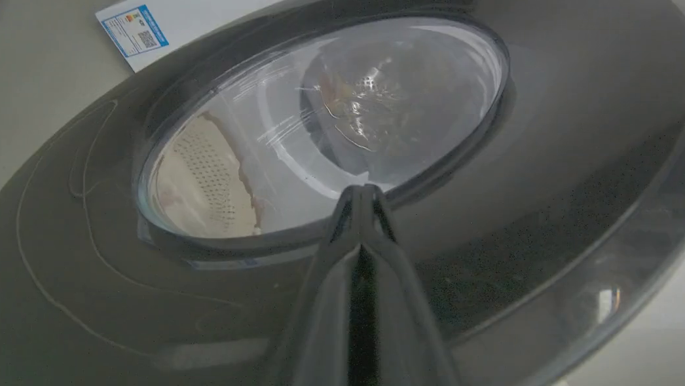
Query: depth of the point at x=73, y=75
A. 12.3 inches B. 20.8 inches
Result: B
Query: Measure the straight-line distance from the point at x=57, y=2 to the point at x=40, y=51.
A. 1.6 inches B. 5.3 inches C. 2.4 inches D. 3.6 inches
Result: D
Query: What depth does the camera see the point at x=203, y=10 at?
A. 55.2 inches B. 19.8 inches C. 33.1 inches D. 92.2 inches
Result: B
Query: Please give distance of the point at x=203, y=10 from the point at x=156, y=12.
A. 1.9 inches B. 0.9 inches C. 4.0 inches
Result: C
